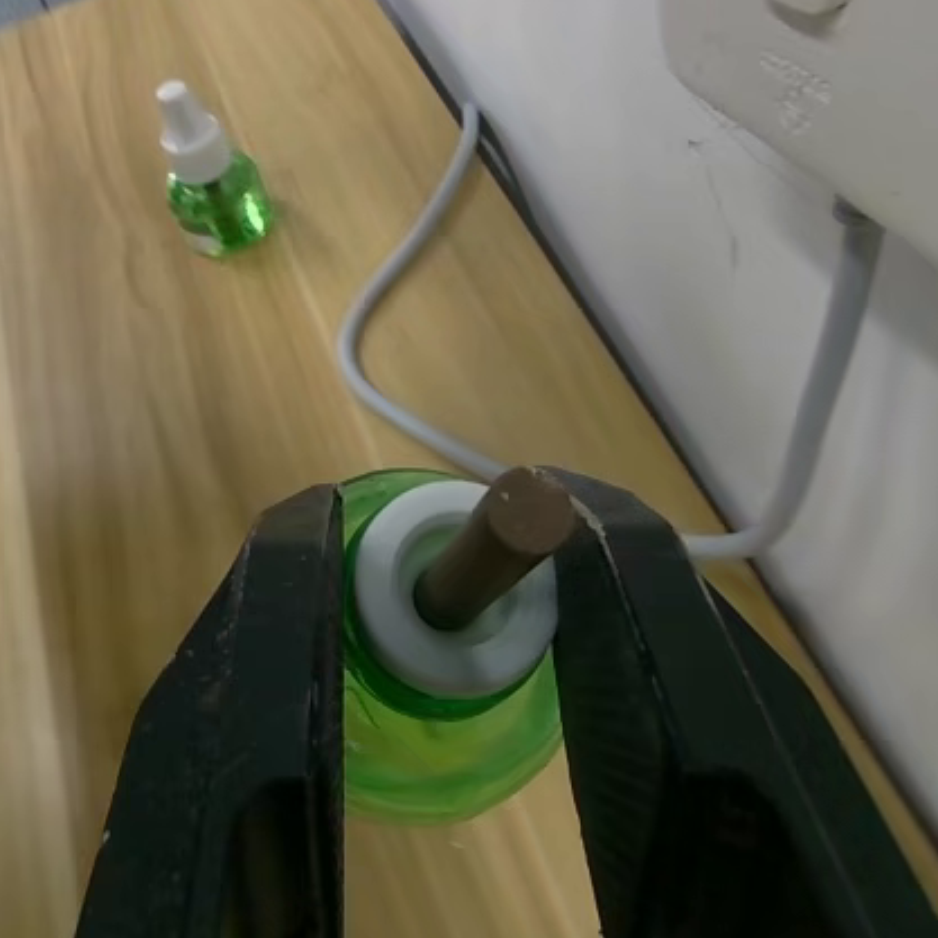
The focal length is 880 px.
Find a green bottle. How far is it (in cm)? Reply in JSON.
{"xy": [433, 759], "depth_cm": 9.9}
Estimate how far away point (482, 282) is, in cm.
37.1
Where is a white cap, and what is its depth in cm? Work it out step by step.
Location: (196, 145)
Edges: (172, 81), (210, 180)
Span in pixels = √((210 - 172)² + (180 - 81)²) = 106 px
True span ≈ 4.2 cm
Distance from the camera = focal length · true span / span in pixels = 880 · 4.2 / 106 = 34.9 cm
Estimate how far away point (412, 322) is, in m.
0.366
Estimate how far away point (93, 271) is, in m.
0.414
